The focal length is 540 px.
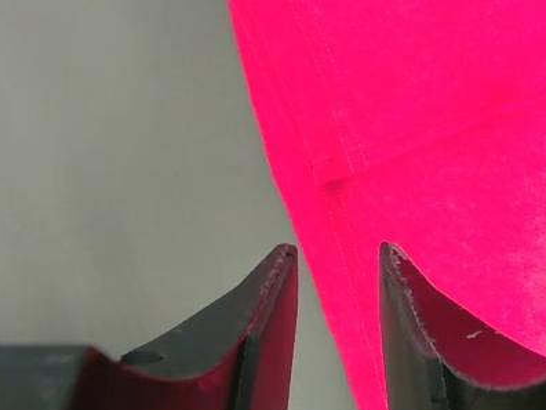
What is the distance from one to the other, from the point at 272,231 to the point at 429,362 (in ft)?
0.58

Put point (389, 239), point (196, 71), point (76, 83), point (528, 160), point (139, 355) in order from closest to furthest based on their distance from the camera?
point (139, 355) → point (528, 160) → point (389, 239) → point (196, 71) → point (76, 83)

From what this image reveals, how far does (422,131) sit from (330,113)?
3.7 cm

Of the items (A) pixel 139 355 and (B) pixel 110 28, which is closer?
(A) pixel 139 355

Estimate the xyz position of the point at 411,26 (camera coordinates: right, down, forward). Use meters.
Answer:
(0.051, -0.066, 0.193)

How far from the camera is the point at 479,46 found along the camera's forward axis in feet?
0.61

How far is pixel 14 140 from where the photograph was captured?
0.962ft

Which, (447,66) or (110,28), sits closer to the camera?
(447,66)

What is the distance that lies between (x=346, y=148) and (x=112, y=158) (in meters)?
0.12

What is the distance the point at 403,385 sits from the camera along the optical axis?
3.36 inches

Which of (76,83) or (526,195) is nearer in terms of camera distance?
(526,195)

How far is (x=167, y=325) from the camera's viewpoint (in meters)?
0.28

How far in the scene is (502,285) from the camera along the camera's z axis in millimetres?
206

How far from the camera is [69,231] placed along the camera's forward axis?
293 mm

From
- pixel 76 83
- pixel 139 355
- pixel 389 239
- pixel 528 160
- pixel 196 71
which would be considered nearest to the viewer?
pixel 139 355

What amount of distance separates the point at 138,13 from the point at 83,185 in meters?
0.09

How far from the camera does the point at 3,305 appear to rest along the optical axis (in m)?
0.33

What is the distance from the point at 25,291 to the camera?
31.6cm

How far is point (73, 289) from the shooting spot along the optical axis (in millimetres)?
301

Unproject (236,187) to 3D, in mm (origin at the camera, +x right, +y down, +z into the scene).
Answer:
(-16, -8, 247)

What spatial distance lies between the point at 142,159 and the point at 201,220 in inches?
1.61

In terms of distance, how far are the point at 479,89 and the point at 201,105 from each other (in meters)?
0.12

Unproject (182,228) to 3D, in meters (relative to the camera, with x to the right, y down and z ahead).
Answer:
(-0.042, 0.011, 0.264)
